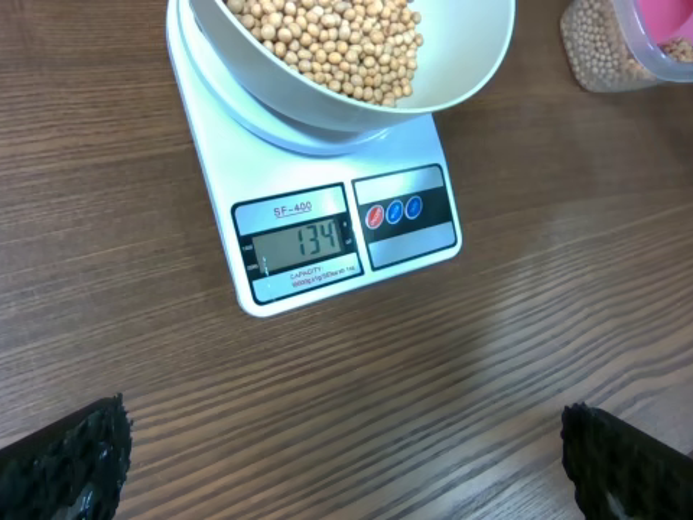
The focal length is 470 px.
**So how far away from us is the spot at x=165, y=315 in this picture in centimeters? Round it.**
24 centimeters

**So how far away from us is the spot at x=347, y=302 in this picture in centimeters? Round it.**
29 centimeters

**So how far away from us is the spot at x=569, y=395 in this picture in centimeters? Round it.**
35 centimeters

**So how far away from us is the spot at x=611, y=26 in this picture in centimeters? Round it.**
35 centimeters

